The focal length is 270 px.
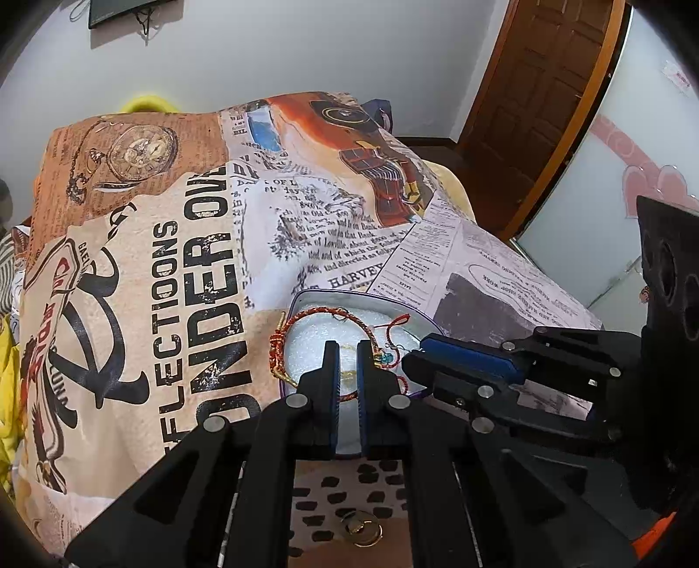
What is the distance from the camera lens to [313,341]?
151 mm

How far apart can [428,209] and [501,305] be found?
15.8cm

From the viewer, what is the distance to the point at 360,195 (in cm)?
28.1

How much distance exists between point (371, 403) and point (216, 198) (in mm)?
221

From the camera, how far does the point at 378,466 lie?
0.424 feet

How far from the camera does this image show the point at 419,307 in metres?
0.20

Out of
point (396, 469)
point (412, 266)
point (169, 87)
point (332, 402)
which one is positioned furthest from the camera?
point (169, 87)

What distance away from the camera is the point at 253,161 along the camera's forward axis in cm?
33.2

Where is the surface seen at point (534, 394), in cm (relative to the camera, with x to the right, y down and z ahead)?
(13.9, 8.5, 15.4)

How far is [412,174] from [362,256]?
0.21 m

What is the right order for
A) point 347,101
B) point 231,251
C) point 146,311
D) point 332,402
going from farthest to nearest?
point 347,101
point 231,251
point 146,311
point 332,402

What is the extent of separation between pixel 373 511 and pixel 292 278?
0.537ft

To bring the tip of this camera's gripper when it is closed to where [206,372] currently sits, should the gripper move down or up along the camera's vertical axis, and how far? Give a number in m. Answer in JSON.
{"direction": "down", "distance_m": 0.020}

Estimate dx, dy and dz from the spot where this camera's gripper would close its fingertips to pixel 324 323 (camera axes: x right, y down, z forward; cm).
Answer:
(-1.5, -1.0, 2.9)

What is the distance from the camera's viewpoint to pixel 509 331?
19.2 cm

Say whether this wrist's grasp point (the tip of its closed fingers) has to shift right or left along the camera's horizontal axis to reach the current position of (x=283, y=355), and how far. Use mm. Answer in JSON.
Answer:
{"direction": "left", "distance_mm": 35}

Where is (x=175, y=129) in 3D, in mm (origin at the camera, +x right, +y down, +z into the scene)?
(-311, -273, 346)

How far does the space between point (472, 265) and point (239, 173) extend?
9.90 inches

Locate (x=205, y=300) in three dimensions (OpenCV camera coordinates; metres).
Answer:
(-0.102, 0.013, 0.170)

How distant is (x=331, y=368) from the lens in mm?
99

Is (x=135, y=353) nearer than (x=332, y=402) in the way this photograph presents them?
No

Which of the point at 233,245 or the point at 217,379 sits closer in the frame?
the point at 217,379

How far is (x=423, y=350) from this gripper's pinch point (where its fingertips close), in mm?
40

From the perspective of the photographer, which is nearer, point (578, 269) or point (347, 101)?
point (347, 101)

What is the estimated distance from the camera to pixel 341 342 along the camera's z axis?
15.5 centimetres

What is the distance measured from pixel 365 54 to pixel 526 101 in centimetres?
107.7

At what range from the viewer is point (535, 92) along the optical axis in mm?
1071
